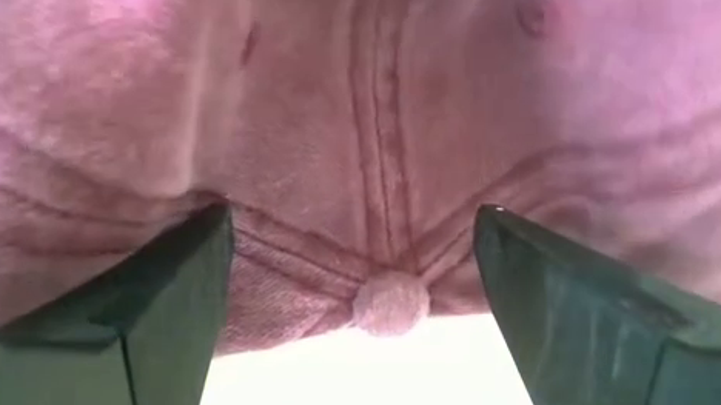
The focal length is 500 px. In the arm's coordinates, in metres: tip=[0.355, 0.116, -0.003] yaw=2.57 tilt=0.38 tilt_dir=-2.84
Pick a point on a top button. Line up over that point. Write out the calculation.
Top button: at (390, 302)
Where the gripper would land: (334, 225)
Gap right in the picture ≈ 0.013 m
Gap up in the picture ≈ -0.019 m
Picture right, in the arm's axes = (cos(yaw), sin(yaw)) = (cos(2.57), sin(2.57)) = (-0.841, 0.541)
Picture up, in the arm's axes = (-sin(yaw), cos(yaw)) = (-0.541, -0.841)
Move = gap right × picture right + gap up × picture up = 0.013 × (-0.841, 0.541) + (-0.019) × (-0.541, -0.841) = (-0.001, 0.023) m
New position = tip + move = (0.355, 0.116) + (-0.001, 0.023) = (0.354, 0.139) m
Distance to move = √((-0.001)² + 0.023²) = 0.023 m
Lined up already (within 0.02 m)? 0.023 ≥ 0.02, so no
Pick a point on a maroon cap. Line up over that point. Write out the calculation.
Maroon cap: at (342, 54)
Where the gripper would land: (334, 225)
Gap right in the picture ≈ 0.001 m
Gap up in the picture ≈ 0.039 m
Picture right, in the arm's axes = (cos(yaw), sin(yaw)) = (cos(2.57), sin(2.57)) = (-0.841, 0.541)
Picture up, in the arm's axes = (-sin(yaw), cos(yaw)) = (-0.541, -0.841)
Move = gap right × picture right + gap up × picture up = 0.001 × (-0.841, 0.541) + 0.039 × (-0.541, -0.841) = (-0.022, -0.032) m
New position = tip + move = (0.355, 0.116) + (-0.022, -0.032) = (0.333, 0.084) m
Distance to move = √((-0.022)² + (-0.032)²) = 0.039 m
Lined up already (within 0.02 m)? 0.039 ≥ 0.02, so no
